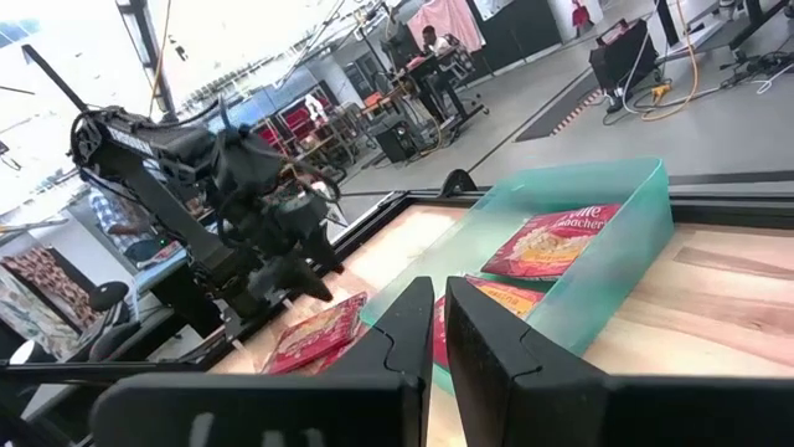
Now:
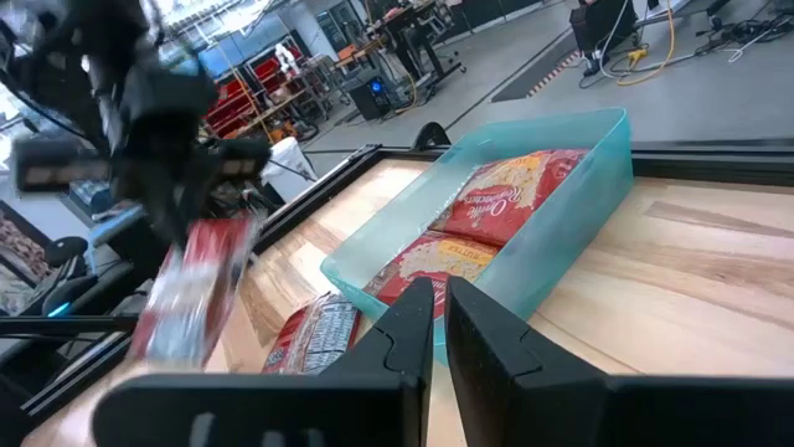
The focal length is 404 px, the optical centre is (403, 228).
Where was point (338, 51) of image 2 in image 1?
[364, 99]
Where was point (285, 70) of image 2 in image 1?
[315, 118]
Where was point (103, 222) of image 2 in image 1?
[146, 270]
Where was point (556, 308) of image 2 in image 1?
[599, 358]
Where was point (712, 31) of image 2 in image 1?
[737, 64]
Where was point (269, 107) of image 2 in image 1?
[300, 153]
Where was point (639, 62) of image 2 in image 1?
[663, 97]
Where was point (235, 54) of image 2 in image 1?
[267, 105]
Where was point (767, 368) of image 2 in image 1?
out of view
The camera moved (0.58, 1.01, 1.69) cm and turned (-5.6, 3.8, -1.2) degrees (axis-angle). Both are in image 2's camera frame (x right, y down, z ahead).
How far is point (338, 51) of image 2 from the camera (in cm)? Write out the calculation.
In image 1: (364, 99)
Lens distortion: small
Corrected for the turn = (364, 99) rotated by (5.6, -3.8, 1.2) degrees = (338, 51)
Parallax in x = 338 - 338 = 0 px, too small to triangulate
Depth by eye ≈ 507.4 cm
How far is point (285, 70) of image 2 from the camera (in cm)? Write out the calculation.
In image 1: (315, 118)
Lens distortion: small
Corrected for the turn = (315, 118) rotated by (5.6, -3.8, 1.2) degrees = (286, 70)
Parallax in x = 286 - 285 = 1 px, too small to triangulate
Depth by eye ≈ 497.7 cm
